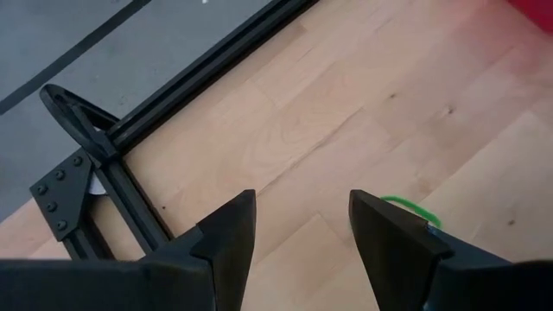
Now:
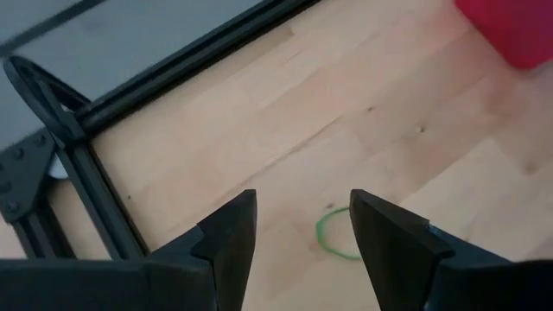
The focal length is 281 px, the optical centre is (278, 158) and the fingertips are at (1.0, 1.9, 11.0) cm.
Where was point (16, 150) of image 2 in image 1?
[58, 172]
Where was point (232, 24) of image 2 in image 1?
[244, 28]
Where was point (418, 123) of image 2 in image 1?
[446, 105]
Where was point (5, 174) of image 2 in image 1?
[51, 194]
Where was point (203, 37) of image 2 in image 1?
[217, 44]
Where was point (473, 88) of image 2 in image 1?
[502, 61]
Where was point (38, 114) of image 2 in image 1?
[74, 136]
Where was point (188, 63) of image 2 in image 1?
[206, 71]
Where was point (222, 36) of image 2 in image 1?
[236, 41]
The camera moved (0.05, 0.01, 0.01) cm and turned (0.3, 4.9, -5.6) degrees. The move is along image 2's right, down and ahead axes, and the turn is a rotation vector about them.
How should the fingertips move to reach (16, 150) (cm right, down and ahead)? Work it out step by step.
In image 1: (58, 172)
Lens distortion: small
With the camera's turn undone = (58, 172) rotated by (-0.3, -4.9, 5.6) degrees = (16, 150)
Disparity in x = 16 - 16 = 0 px, too small to triangulate
Estimated depth ≈ 23.3 cm
Right of the camera ≈ -22.0 cm
Down from the camera ≈ -0.7 cm
From the fingertips = (right, down, depth) - fingertips = (-22.0, -0.7, 23.3) - (1.0, 1.9, 11.0) = (-23.0, -2.6, 12.3) cm
Between the fingers? no
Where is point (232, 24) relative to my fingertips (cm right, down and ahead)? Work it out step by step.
In image 1: (244, 28)
Lens distortion: small
With the camera's turn undone = (244, 28) rotated by (-0.3, -4.9, 5.6) degrees = (232, 24)
Disparity in x = 232 - 232 = 0 px, too small to triangulate
Estimated depth ≈ 26.4 cm
Right of the camera = (x - centre x) × depth / focal length = (232 - 278) × 26.4 / 281 = -4.3 cm
Down from the camera = (y - centre y) × depth / focal length = (24 - 158) × 26.4 / 281 = -12.6 cm
From the fingertips = (right, down, depth) - fingertips = (-4.3, -12.6, 26.4) - (1.0, 1.9, 11.0) = (-5.3, -14.5, 15.4) cm
Between the fingers? no
